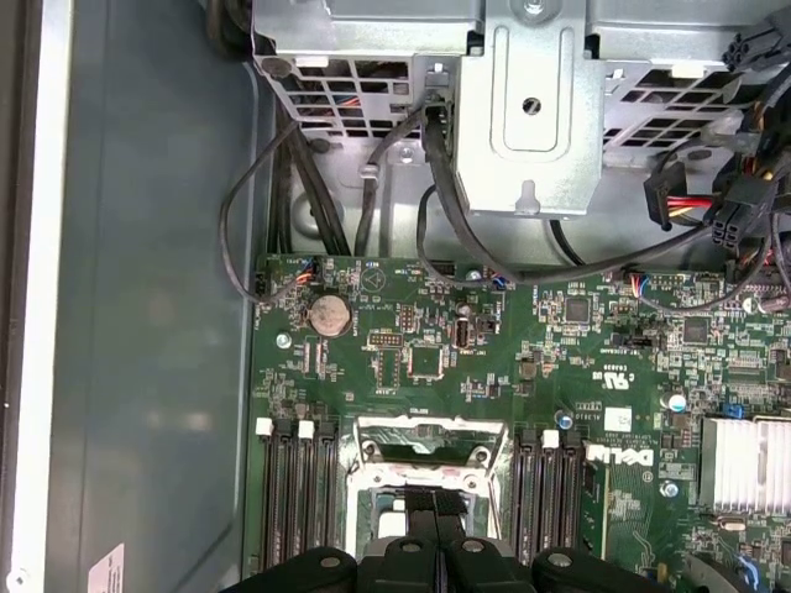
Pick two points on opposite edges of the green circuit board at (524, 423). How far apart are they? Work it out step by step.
Real size ~ 22.4 cm
Edge pixels: (250, 413), (699, 430)
Size in the image = sqrt((699 - 250)**2 + (430 - 413)**2) = 449 px
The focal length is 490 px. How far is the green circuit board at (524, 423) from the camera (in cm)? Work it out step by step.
Depth = focal length * real size / size in the image = 490 * 22.4 / 449 = 24.4 cm
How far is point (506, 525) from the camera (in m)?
0.241
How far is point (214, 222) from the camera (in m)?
0.205
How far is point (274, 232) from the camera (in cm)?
26.2
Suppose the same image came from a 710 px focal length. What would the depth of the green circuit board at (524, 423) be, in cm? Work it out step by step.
Depth = focal length * real size / size in the image = 710 * 22.4 / 449 = 35.4 cm
